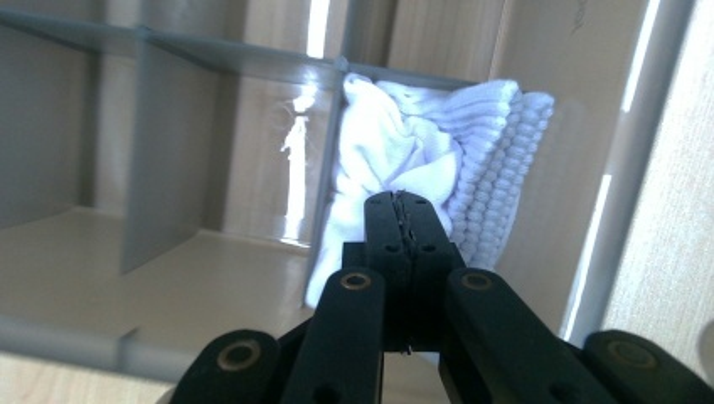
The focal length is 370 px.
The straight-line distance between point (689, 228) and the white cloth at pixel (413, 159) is 13.5 cm.
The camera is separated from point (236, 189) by 15.6 cm.
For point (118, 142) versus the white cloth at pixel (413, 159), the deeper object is point (118, 142).
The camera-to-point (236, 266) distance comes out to 13.3 cm.
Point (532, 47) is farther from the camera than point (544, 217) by 2.5 cm.
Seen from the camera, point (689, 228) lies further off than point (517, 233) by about 4.5 cm.
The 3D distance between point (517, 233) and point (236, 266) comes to 9.6 cm.
